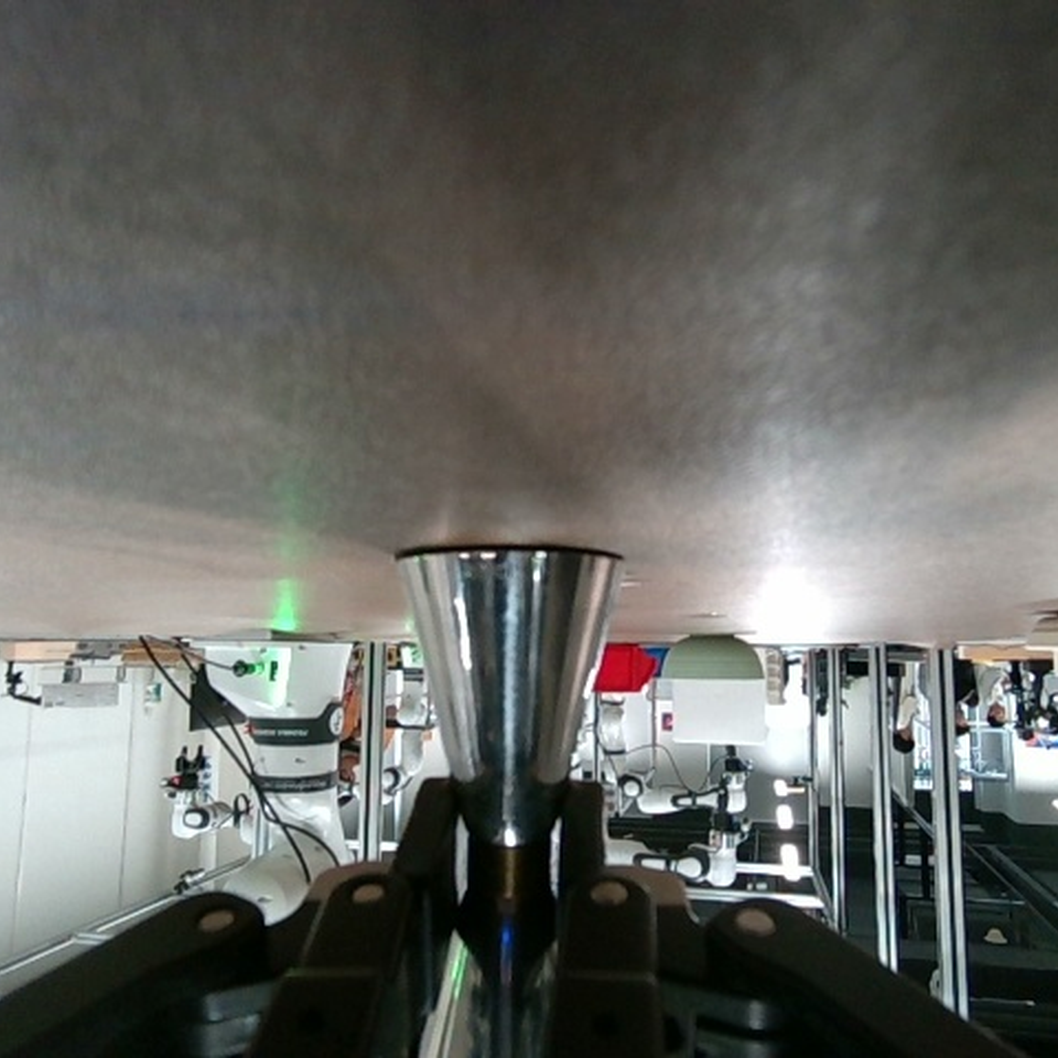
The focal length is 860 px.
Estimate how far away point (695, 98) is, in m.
0.03
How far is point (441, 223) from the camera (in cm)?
4.0
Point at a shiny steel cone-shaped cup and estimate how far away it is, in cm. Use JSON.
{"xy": [514, 618], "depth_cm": 13.9}
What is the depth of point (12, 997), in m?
0.10
